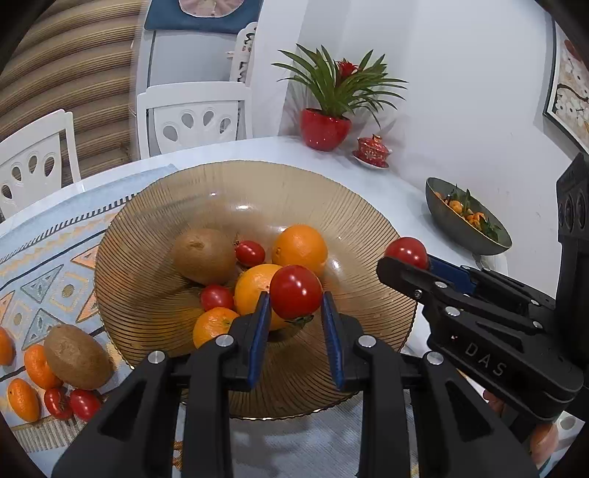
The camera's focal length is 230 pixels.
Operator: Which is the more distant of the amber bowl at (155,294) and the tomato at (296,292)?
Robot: the amber bowl
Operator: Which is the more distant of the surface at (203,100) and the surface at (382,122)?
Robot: the surface at (382,122)
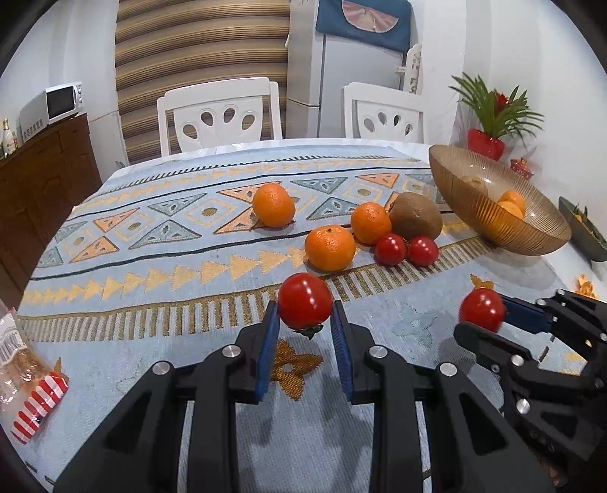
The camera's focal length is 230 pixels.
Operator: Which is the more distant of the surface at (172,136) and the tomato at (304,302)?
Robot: the surface at (172,136)
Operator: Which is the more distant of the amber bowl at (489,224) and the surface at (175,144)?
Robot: the surface at (175,144)
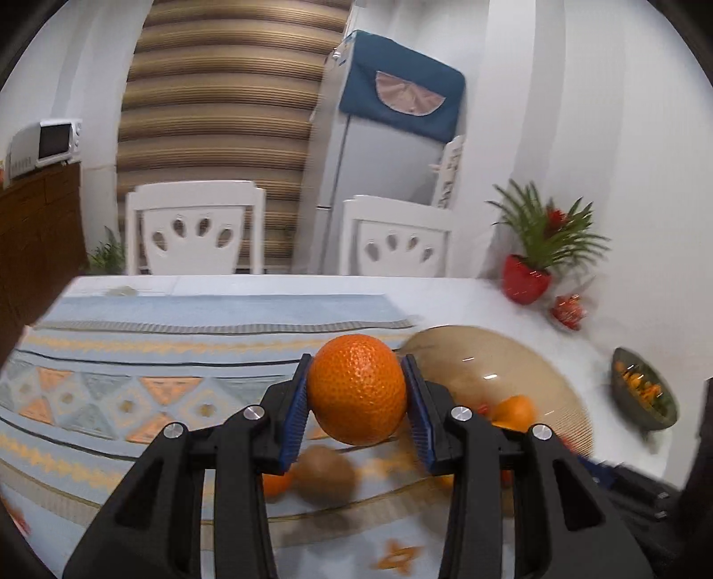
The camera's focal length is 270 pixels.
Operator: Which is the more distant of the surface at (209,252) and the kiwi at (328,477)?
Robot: the surface at (209,252)
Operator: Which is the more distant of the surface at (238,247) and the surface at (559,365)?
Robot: the surface at (238,247)
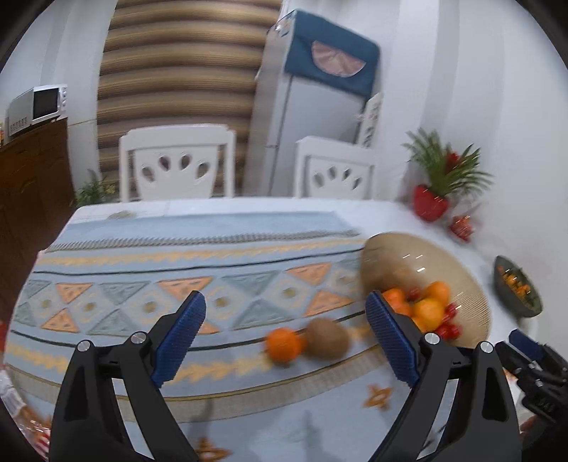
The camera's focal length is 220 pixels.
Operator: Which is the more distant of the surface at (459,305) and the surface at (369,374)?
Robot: the surface at (459,305)
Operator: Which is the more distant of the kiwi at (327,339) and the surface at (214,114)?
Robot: the surface at (214,114)
